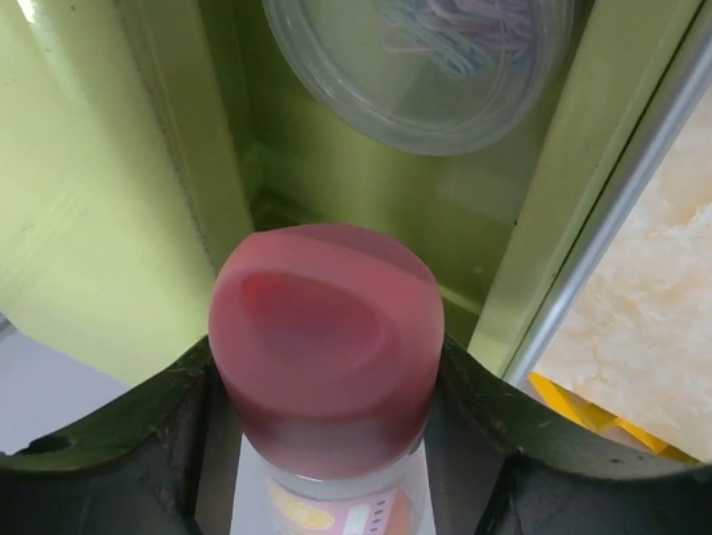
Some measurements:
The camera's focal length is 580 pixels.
[request] Estimate the real-world distance between point (122, 401) and point (333, 325). In m, please. A rough figure will do.
[reply] ~0.04m
[request] Which would the camera see as farther away: point (122, 401) or point (106, 216)?
[reply] Point (106, 216)
[request] Could you estimate how far point (291, 487) is from the camera, in m? A rough figure will do.
[reply] ~0.13m
